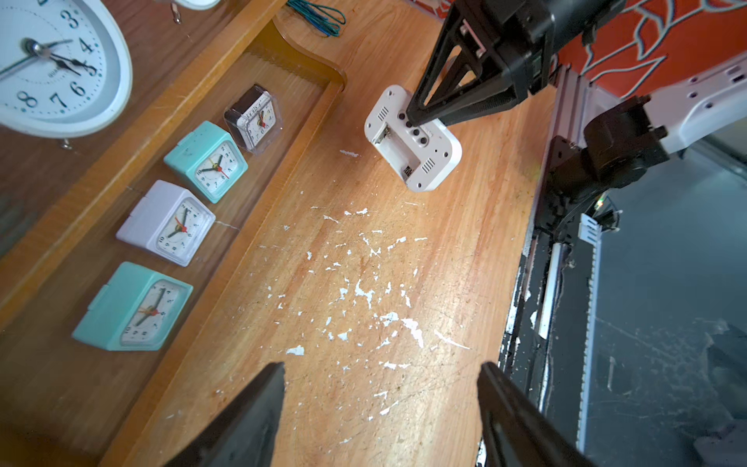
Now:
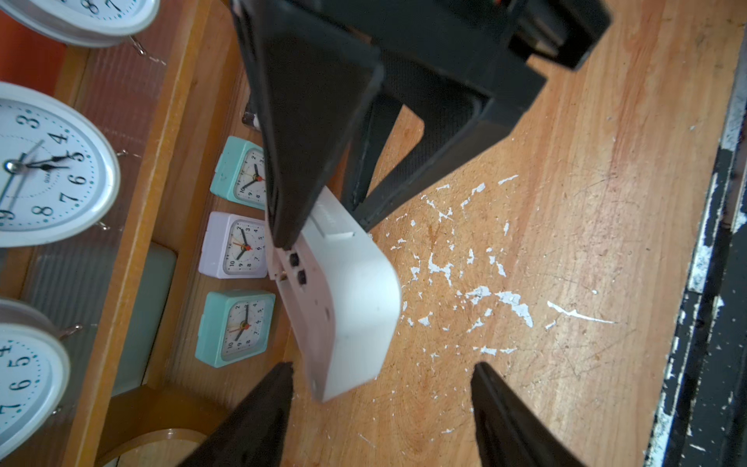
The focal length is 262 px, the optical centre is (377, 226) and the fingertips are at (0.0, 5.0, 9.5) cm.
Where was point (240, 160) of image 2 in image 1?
[213, 145]
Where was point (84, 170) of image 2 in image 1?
[89, 84]
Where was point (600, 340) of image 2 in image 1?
[462, 360]
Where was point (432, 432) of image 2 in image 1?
[331, 444]
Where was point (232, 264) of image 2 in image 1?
[161, 239]
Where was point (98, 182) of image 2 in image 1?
[95, 101]
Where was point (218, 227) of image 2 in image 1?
[165, 196]
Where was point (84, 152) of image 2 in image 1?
[99, 69]
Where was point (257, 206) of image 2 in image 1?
[205, 193]
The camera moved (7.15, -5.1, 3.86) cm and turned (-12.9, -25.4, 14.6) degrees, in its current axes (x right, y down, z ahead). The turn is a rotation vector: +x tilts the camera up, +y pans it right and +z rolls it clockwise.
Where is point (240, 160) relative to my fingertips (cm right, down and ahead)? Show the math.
In image 1: (213, 145)
Lens distortion: small
Corrected for the turn = (213, 145) rotated by (12.9, 25.4, -14.6) degrees = (320, 122)
Shift in x = 320 − 240 = 80 px
Pixels from centre = 320 − 377 = -57 px
Depth = (focal length × move right − pixels from centre × move ahead) / shift = (262 × 7.15 − (-57) × 3.86) / 80 = (1873.3 − (-220.02)) / 80 = 2093.32 / 80 = 26.2 cm
Right of the camera ≈ -13.8 cm
Down from the camera ≈ -6.1 cm
From the fingertips = (right, down, depth) − fingertips = (-13.8, -6.1, 26.2) − (0.0, 5.0, 9.5) = (-13.8, -11.1, 16.7) cm
If I closed now, would that point be between the fingertips? no
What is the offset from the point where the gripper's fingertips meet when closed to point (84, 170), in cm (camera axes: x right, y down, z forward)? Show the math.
In image 1: (89, 84)
Lens distortion: small
Corrected for the turn = (89, 84) rotated by (12.9, 25.4, -14.6) degrees = (230, 110)
Shift in x = 230 − 84 = 146 px
Pixels from centre = 230 − 377 = -147 px
Depth = (focal length × move right − pixels from centre × move ahead) / shift = (262 × 7.15 − (-147) × 3.86) / 146 = (1873.3 − (-567.42)) / 146 = 2440.72 / 146 = 16.7 cm
Right of the camera ≈ -18.8 cm
Down from the camera ≈ -3.3 cm
From the fingertips = (right, down, depth) − fingertips = (-18.8, -3.3, 16.7) − (0.0, 5.0, 9.5) = (-18.8, -8.3, 7.2) cm
If I closed now, would that point be between the fingertips? no
